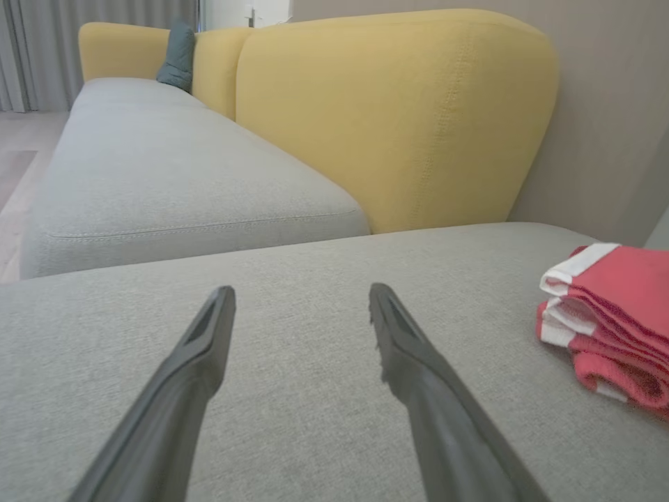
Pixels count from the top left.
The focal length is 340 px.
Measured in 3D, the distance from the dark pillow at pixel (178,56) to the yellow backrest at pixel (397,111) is 189.9cm.
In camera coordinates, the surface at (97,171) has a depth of 53.3cm.
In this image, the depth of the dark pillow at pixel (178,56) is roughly 195.1cm.
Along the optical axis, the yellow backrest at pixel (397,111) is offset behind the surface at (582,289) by 38.9cm.
